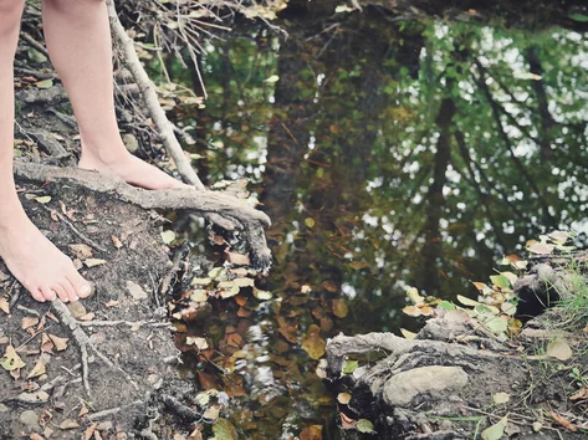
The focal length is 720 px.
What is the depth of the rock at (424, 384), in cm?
220.5
